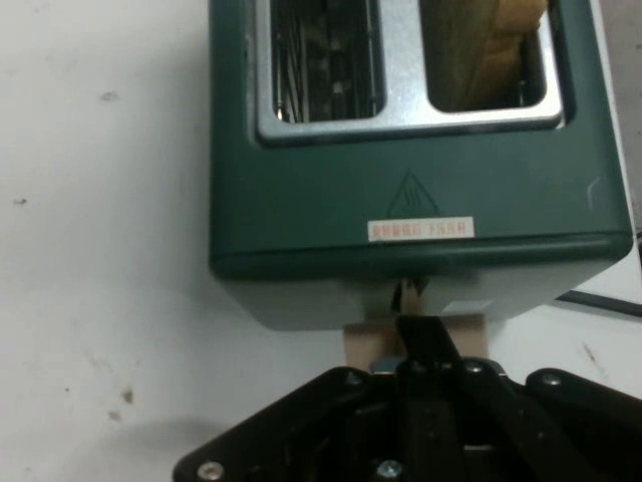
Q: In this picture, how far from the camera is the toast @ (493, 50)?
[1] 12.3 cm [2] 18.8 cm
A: [2]
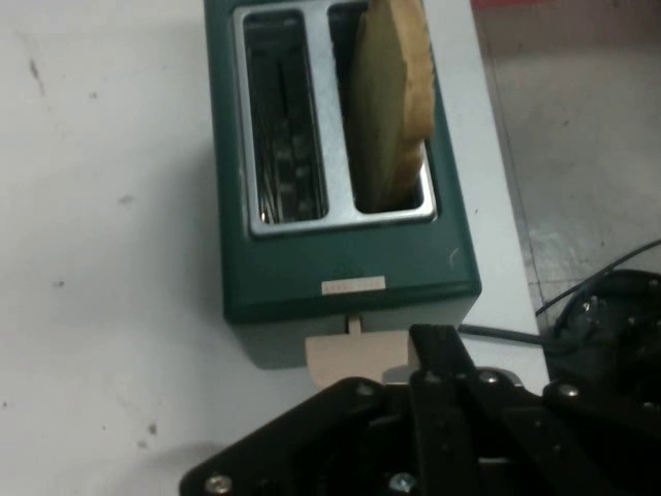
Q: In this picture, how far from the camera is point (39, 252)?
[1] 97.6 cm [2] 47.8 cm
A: [2]
